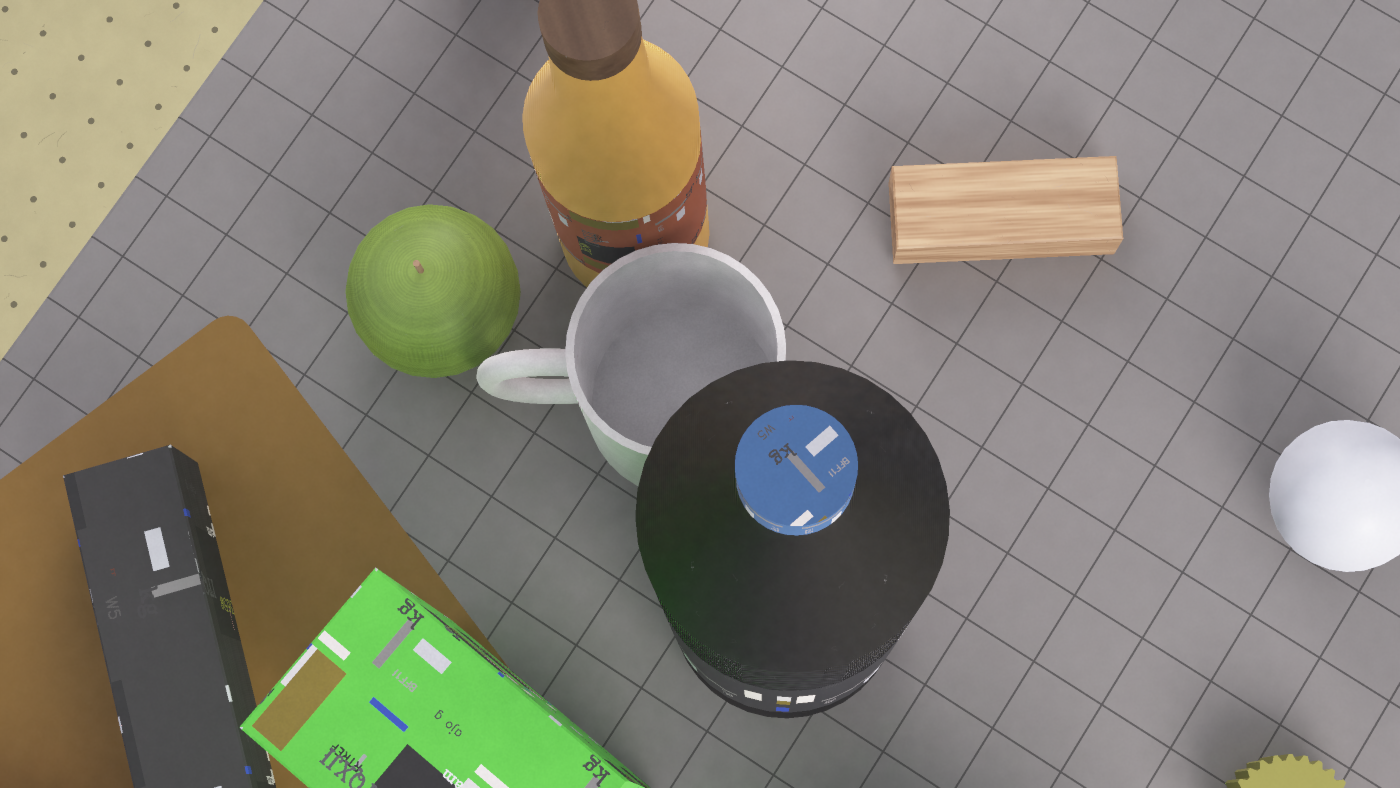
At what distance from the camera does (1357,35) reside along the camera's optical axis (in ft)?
2.815

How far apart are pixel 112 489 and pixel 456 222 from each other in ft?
0.536

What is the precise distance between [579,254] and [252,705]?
0.213 meters

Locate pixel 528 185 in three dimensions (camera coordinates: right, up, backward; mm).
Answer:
(-70, 85, -855)

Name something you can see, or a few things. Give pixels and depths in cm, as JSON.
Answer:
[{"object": "mug", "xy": [646, 346], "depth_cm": 83.6}, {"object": "ball", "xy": [1340, 495], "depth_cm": 76.5}]

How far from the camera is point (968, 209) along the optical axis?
823 mm

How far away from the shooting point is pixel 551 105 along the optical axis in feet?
2.238

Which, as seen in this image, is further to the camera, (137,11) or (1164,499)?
(137,11)

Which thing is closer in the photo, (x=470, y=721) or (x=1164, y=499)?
(x=470, y=721)

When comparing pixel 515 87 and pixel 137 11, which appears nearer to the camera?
pixel 515 87

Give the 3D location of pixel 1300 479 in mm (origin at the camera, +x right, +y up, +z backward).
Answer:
(221, -31, -775)

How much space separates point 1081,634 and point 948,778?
2.97 inches

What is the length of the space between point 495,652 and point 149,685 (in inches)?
5.12

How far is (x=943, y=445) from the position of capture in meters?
0.828

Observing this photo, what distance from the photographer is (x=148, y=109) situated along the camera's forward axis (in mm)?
1825

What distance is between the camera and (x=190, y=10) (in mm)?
1843

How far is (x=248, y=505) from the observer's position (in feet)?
2.727

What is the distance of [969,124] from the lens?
85.5cm
